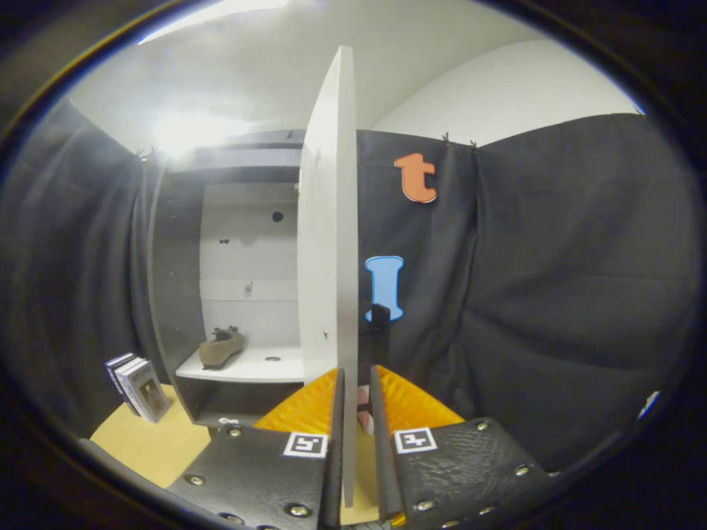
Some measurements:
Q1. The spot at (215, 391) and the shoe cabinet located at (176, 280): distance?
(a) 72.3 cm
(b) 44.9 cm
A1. (b) 44.9 cm

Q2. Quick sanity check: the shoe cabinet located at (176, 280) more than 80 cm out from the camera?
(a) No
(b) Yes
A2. (a) No

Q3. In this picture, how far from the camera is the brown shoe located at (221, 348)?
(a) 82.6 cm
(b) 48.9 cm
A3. (b) 48.9 cm

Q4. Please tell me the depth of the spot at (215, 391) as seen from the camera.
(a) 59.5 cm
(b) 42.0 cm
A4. (a) 59.5 cm

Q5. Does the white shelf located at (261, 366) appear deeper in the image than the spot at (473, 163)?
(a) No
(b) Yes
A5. (a) No

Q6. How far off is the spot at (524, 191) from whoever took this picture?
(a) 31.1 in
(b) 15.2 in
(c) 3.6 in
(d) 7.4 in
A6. (a) 31.1 in

